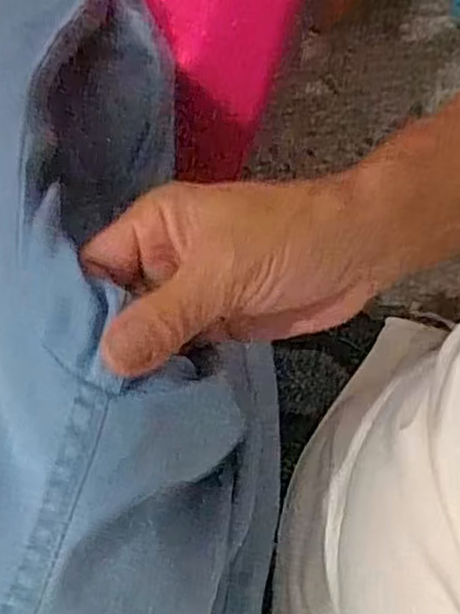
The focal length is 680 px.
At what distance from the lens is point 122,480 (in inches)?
9.00

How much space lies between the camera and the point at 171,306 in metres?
0.23

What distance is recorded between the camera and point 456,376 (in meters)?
0.27

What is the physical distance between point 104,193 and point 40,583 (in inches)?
14.35

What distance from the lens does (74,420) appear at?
0.736 feet

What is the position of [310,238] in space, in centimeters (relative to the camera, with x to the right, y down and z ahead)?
(2.5, -2.2, 24.5)

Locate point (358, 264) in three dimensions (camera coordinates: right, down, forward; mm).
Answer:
(44, -14, 259)

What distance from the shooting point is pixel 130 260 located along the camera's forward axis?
0.26 meters

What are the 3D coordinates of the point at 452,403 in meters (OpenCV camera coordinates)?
(0.081, 0.038, 0.269)

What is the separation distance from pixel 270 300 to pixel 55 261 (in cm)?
7.8

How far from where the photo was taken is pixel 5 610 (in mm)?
197

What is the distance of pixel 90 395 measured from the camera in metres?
0.23

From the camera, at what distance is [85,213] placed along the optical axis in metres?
0.52

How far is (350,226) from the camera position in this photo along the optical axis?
0.25 m
